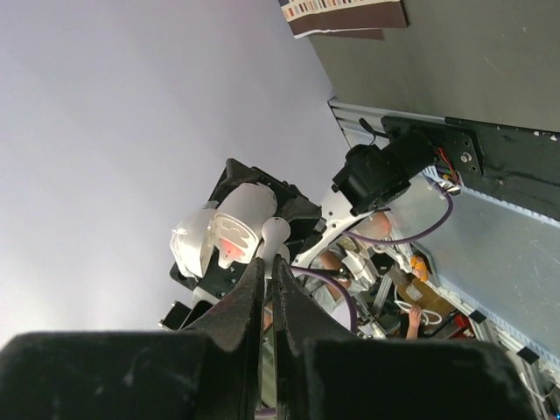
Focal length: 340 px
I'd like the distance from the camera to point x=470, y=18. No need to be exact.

Looks like 33 centimetres.

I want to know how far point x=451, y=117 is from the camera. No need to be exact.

44 centimetres or so.

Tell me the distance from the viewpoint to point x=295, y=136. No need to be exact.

Approximately 77 centimetres.

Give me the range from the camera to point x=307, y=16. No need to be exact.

Looks like 59 centimetres.

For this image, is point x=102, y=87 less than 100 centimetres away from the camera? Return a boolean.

true

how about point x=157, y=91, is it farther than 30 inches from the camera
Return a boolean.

false

